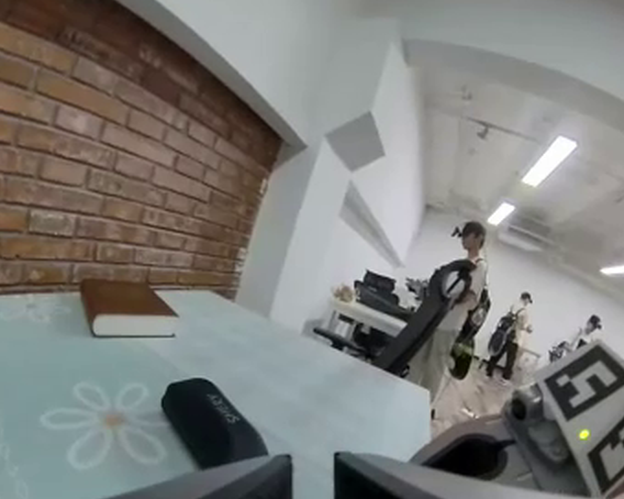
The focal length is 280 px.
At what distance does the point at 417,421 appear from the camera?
44.8 centimetres

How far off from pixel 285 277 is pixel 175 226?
499 millimetres

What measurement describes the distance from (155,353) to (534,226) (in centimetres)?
592.7

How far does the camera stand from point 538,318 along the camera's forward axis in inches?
162.93

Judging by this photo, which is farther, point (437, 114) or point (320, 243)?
point (437, 114)

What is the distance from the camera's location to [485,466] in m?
0.154

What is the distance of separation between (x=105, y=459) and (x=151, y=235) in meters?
0.693

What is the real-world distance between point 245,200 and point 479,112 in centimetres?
296.4

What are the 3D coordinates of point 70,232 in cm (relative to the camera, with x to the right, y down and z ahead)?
(-55.9, -7.3, 53.8)

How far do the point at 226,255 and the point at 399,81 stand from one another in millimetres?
1165

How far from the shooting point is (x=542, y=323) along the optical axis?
160.46 inches

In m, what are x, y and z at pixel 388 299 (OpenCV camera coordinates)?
(0.692, 0.438, 2.440)

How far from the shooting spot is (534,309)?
4.208 metres

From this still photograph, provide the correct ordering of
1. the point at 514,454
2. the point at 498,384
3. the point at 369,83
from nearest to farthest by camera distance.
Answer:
the point at 514,454 < the point at 369,83 < the point at 498,384

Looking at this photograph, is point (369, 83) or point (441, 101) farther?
point (441, 101)

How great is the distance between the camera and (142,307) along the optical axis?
1.534ft

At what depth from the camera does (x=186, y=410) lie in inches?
9.41

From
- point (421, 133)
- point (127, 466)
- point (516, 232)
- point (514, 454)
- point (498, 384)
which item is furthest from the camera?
point (516, 232)

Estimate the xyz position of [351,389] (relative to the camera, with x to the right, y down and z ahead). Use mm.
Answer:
(84, 281, 510)

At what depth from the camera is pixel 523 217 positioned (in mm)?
4527

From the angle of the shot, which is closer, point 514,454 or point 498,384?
point 514,454

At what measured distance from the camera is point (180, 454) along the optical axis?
0.694 feet

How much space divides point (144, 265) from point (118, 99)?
449 millimetres
